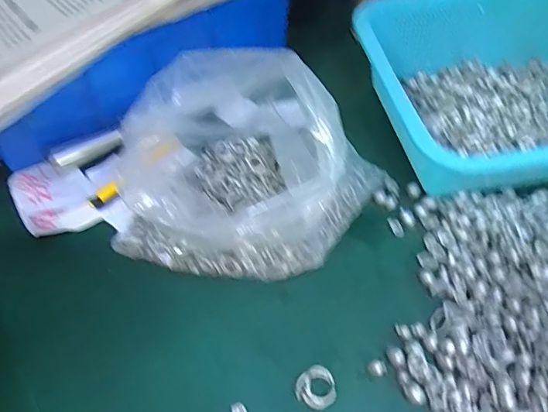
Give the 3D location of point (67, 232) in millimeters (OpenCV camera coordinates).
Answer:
(-150, 19, 342)

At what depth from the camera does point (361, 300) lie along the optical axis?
0.314 m

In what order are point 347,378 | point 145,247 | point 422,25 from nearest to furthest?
point 347,378 → point 145,247 → point 422,25

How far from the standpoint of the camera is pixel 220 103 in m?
0.357

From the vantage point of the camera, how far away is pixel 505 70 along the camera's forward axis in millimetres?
431

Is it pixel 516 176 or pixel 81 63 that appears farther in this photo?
pixel 516 176

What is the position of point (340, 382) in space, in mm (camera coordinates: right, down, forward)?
(40, 106, 282)

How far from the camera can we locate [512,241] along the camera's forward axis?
31.4cm

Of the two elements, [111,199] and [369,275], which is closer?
[369,275]

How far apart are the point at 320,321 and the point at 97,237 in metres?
0.170

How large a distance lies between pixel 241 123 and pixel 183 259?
124 millimetres

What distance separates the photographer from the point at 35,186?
36.6cm

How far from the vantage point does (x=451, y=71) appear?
1.406ft

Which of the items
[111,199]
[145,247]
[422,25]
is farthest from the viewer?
[422,25]

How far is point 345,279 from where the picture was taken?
0.324m

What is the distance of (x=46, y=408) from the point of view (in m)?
0.270

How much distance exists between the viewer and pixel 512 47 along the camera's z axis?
1.418 feet

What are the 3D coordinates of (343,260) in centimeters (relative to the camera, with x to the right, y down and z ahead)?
(4.9, 3.9, 33.2)

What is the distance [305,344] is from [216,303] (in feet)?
0.217

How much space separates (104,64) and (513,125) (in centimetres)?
33.3

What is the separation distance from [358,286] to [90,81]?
0.252 meters

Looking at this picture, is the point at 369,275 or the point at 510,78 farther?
the point at 510,78

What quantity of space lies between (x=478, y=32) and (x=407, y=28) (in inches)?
3.05
